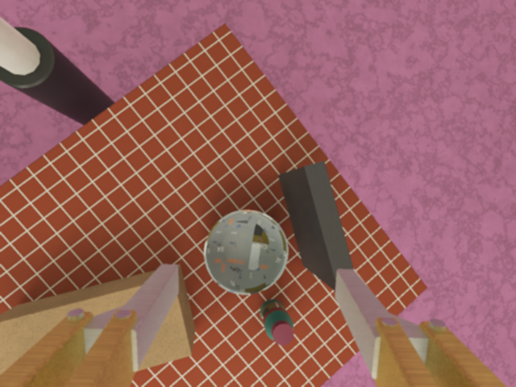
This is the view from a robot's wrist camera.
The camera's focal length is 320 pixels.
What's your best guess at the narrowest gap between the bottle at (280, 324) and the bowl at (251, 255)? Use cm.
4.0
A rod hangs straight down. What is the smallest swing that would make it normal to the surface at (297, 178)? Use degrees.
90
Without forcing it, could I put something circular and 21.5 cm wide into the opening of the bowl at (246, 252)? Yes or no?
no
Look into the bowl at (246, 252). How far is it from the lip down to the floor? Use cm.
6.3
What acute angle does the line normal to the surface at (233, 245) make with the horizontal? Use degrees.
90
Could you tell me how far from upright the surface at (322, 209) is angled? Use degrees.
90
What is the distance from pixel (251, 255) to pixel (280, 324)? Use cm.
12.2
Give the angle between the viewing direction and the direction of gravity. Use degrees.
8
